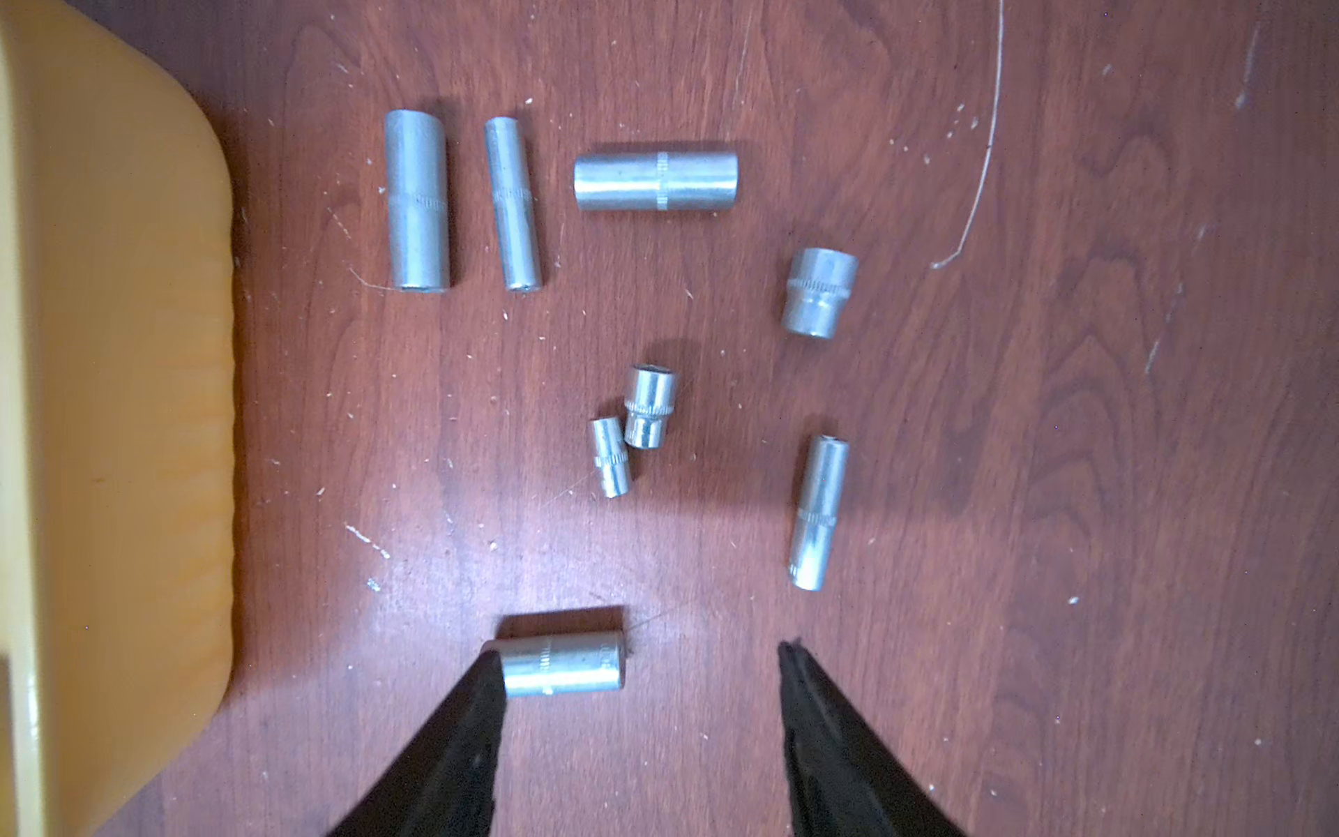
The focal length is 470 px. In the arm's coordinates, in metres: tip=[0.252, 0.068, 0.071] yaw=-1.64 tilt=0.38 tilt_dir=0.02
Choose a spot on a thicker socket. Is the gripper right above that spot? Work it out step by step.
Thicker socket: pixel (560, 664)
Where the gripper would land: (661, 555)
Error right in the picture ≈ -0.031 m
Error up in the picture ≈ -0.029 m
Picture right, in the arm's axes = (cos(yaw), sin(yaw)) = (cos(-1.64), sin(-1.64)) = (-0.069, -0.998)
Picture up, in the arm's axes = (-sin(yaw), cos(yaw)) = (0.998, -0.069)
Move = error right × picture right + error up × picture up = -0.031 × (-0.069, -0.998) + (-0.029) × (0.998, -0.069) = (-0.027, 0.033) m
Target = tip + move = (0.252, 0.068) + (-0.027, 0.033) = (0.225, 0.101) m
Length of the move = √((-0.027)² + 0.033²) = 0.043 m
Lined up (within 0.02 m)? 0.043 ≥ 0.02, so no
